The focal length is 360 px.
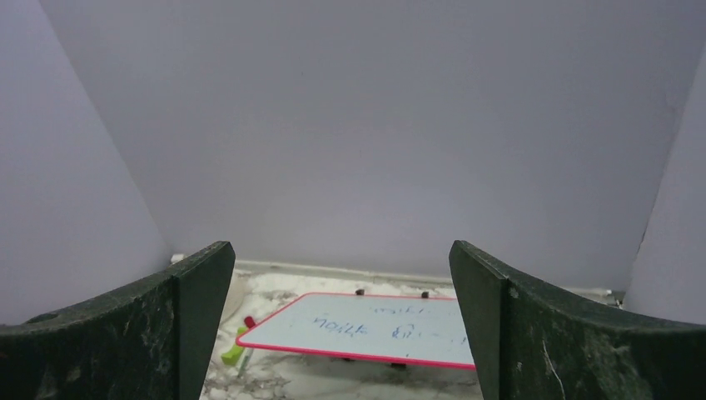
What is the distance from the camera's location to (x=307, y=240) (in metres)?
0.919

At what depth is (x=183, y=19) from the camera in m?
0.688

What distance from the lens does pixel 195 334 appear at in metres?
0.113

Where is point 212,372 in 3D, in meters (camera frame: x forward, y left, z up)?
(0.712, 0.284, -0.338)

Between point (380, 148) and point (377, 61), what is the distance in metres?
0.169

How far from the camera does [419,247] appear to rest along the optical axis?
836 millimetres

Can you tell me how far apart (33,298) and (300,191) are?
59.7 centimetres

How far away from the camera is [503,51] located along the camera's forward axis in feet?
1.884

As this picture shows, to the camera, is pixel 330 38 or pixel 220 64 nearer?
pixel 330 38

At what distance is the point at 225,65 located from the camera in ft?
2.349

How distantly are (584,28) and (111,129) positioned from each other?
102.2 centimetres

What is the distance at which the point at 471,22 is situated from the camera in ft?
1.850

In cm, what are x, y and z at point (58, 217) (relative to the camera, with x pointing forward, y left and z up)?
(78.9, 65.8, -3.4)

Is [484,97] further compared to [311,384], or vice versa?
[311,384]

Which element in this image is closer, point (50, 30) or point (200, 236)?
point (50, 30)

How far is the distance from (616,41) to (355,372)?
27.27 inches

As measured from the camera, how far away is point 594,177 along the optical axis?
0.647 meters
